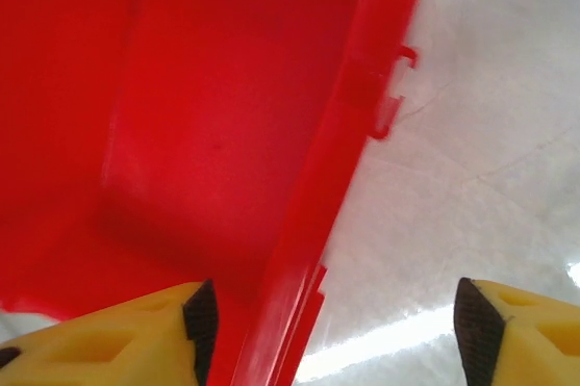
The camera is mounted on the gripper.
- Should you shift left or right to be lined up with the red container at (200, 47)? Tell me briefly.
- The red container at (200, 47) lies to the gripper's left.
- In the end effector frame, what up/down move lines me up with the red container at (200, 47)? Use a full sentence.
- According to the wrist camera, the red container at (200, 47) sits relative to the claw's center line at 37 mm up.
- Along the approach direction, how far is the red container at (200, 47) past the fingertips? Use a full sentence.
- Along the gripper's pointing direction, the red container at (200, 47) lies ahead of the fingertips by 94 mm.
